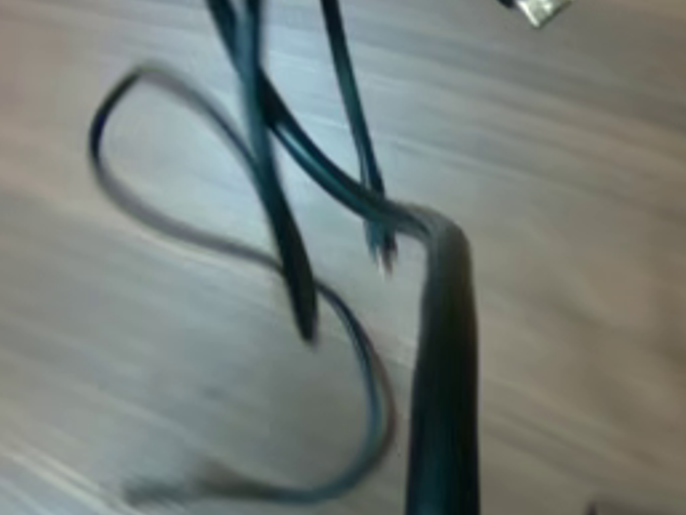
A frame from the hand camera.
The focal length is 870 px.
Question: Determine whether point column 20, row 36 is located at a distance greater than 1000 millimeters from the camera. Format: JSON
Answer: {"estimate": false}

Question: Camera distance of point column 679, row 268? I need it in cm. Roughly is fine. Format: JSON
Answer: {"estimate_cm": 39}

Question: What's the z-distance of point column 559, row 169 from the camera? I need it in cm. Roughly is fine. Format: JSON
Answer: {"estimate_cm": 42}

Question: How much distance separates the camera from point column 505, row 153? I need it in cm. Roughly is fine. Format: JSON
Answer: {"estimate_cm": 44}

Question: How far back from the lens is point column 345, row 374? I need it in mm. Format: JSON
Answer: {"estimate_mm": 451}

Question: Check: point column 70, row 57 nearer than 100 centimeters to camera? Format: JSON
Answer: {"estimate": true}

